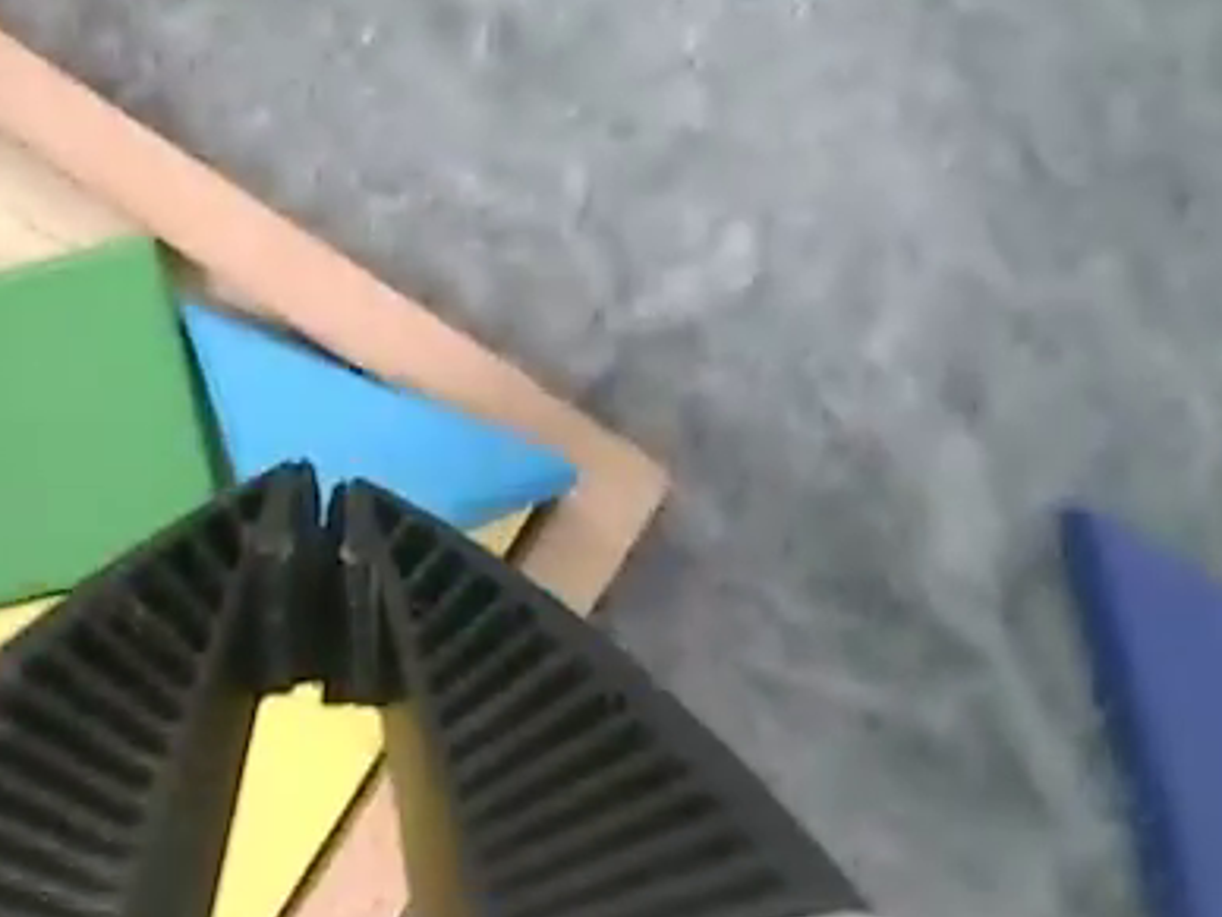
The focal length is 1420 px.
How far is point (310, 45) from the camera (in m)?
0.173
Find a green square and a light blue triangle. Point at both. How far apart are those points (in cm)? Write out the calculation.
Green square: at (26, 423), depth: about 15.7 cm
Light blue triangle: at (385, 423), depth: about 16.0 cm
Offset across the image: about 4.0 cm
Depth offset = 16.0 - 15.7 = 0.3 cm
Total distance = sqrt(offset across the image^2 + depth offset^2) = sqrt(4.0^2 + 0.3^2) = 4.0 cm
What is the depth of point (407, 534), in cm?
12.0
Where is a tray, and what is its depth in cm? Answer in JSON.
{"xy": [196, 200], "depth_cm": 16.4}
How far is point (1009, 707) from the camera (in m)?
0.175
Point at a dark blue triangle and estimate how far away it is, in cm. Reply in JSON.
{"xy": [1220, 742], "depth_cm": 17.0}
